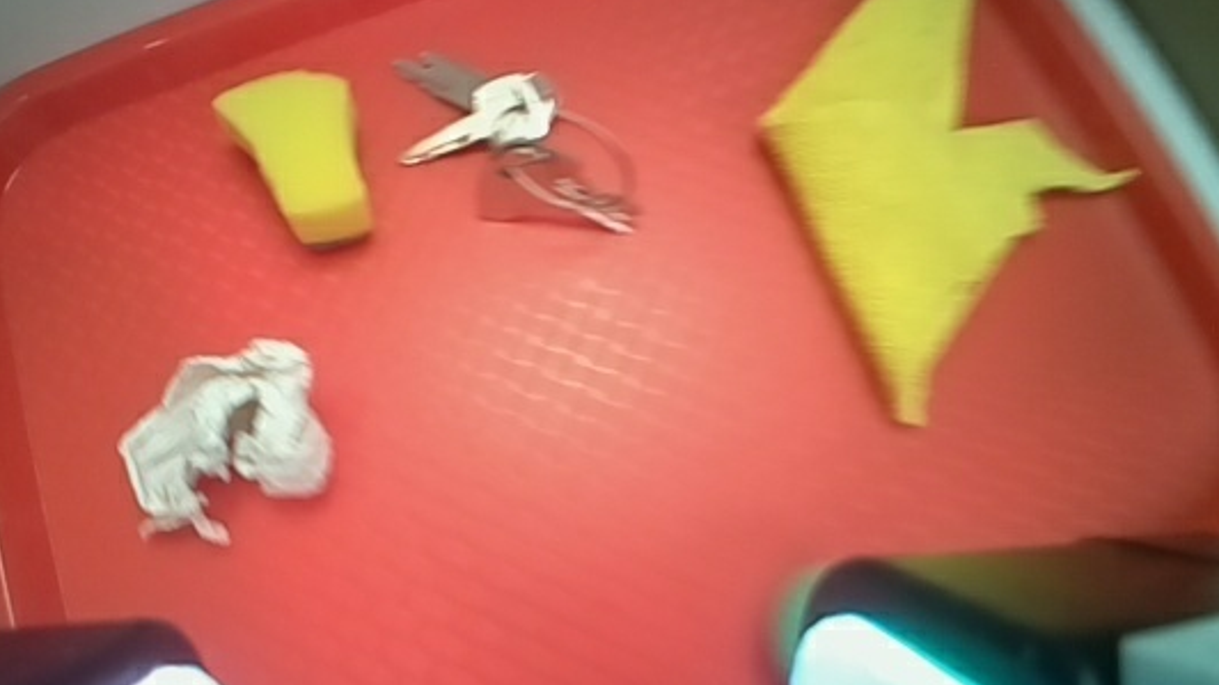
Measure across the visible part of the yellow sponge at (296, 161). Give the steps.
Real span: about 5.7 cm
Edges: (275, 74), (318, 245)
Span in pixels = sqrt((318 - 275)^2 + (245 - 74)^2) = 176 px
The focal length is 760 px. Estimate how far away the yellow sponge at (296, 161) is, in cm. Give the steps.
Depth = focal length * real span / span in pixels = 760 * 5.7 / 176 = 24.6 cm
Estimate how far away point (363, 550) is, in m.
0.229
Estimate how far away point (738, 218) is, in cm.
24.9
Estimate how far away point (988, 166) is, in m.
0.248
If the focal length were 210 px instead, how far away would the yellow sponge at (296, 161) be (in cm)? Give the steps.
Depth = focal length * real span / span in pixels = 210 * 5.7 / 176 = 6.8 cm
